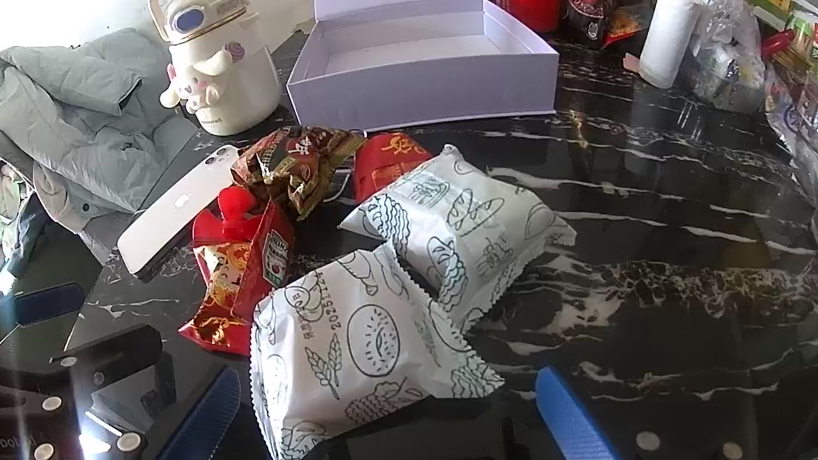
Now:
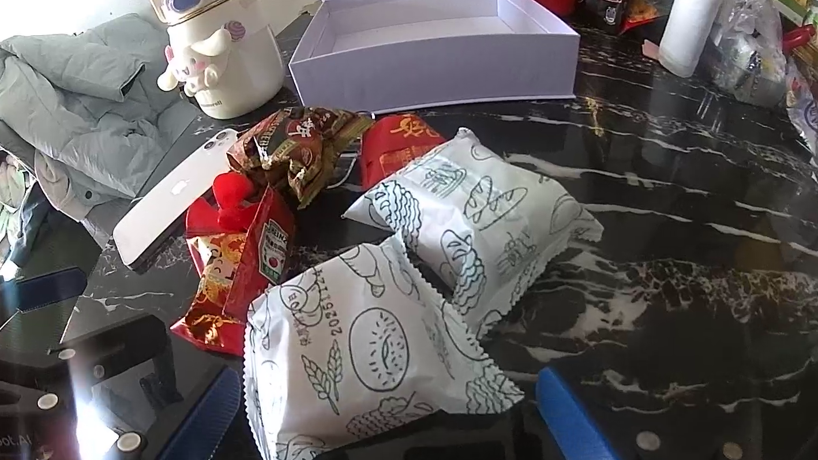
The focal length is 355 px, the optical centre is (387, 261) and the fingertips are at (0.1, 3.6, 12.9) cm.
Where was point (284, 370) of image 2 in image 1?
[289, 361]
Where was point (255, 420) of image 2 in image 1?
[261, 411]
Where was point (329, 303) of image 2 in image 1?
[329, 301]
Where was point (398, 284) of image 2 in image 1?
[390, 285]
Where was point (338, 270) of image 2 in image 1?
[336, 273]
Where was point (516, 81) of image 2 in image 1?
[499, 99]
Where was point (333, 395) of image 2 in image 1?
[333, 382]
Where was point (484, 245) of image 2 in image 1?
[465, 250]
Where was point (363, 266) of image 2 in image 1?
[359, 269]
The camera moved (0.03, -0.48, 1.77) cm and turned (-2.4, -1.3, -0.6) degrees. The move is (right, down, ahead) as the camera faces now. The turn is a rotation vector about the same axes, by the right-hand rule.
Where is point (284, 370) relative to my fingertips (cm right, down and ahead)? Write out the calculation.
Same point in image 1: (289, 361)
Lens distortion: small
Without the rotation = (289, 361) rotated by (2.4, 1.3, 0.6) degrees = (298, 344)
Parallax in y = 344 - 370 = -26 px
Pixels from centre = 344 - 261 = 83 px
Depth = (focal length × move down - pixels from centre × move ahead) / parallax = (355 × (-0.48) - 83 × 1.77) / (-26) = (-170.4 - 146.91) / (-26) = -317.31 / (-26) = 12.2 cm
Right of the camera ≈ -3.8 cm
Down from the camera ≈ 4.0 cm
From the fingertips = (right, down, depth) - fingertips = (-3.8, 4.0, 12.2) - (0.1, 3.6, 12.9) = (-3.9, 0.4, -0.7) cm
Would the fingertips close on that exact spot? maybe
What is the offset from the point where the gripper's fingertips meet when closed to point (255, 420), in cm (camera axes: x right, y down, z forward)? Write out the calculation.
Same point in image 1: (261, 411)
Lens distortion: large, but it has little effect on this depth
Without the rotation = (261, 411) rotated by (2.4, 1.3, 0.6) degrees = (271, 391)
Parallax in y = 391 - 420 = -29 px
Pixels from centre = 391 - 261 = 130 px
Depth = (focal length × move down - pixels from centre × move ahead) / parallax = (355 × (-0.48) - 130 × 1.77) / (-29) = (-170.4 - 230.1) / (-29) = -400.5 / (-29) = 13.8 cm
Right of the camera ≈ -5.8 cm
Down from the camera ≈ 7.0 cm
From the fingertips = (right, down, depth) - fingertips = (-5.8, 7.0, 13.8) - (0.1, 3.6, 12.9) = (-5.9, 3.4, 0.9) cm
Would the fingertips close on that exact spot? no
